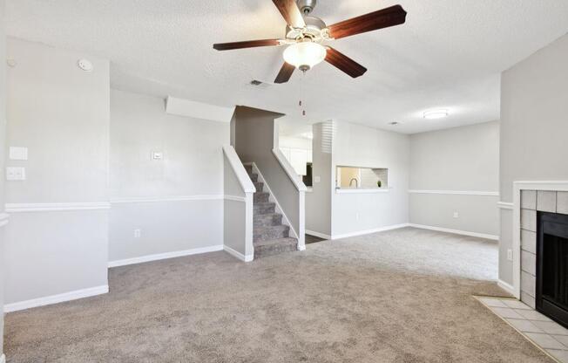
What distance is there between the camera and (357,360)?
1.64 meters

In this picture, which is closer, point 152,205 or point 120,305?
point 120,305

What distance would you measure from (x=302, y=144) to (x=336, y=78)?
168 inches

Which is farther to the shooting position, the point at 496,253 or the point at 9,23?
the point at 496,253

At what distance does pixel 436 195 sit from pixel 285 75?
17.3ft

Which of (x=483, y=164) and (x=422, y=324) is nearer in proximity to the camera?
(x=422, y=324)

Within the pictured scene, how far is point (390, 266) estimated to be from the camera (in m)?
3.45

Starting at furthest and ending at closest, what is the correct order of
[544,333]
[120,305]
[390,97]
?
1. [390,97]
2. [120,305]
3. [544,333]

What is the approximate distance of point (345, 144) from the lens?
5285 mm

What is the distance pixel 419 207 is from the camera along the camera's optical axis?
20.7 feet

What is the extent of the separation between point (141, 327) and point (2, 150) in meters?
1.49

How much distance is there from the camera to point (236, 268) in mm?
3369

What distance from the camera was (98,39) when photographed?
2262 mm

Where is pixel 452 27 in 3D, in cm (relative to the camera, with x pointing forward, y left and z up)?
(202, -131, 119)

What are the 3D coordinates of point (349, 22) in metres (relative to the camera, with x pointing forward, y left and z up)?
(1.50, -0.38, 0.91)

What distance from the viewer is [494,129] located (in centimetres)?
504

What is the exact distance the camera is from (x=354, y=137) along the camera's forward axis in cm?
543

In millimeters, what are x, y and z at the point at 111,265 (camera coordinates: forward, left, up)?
(3379, 2239, -1088)

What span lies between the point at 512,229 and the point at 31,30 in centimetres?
470

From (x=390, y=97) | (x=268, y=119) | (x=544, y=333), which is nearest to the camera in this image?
(x=544, y=333)

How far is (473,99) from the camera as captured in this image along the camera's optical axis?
3.76 m

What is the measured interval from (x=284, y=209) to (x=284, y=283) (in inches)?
76.4

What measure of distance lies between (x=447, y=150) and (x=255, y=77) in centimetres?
481
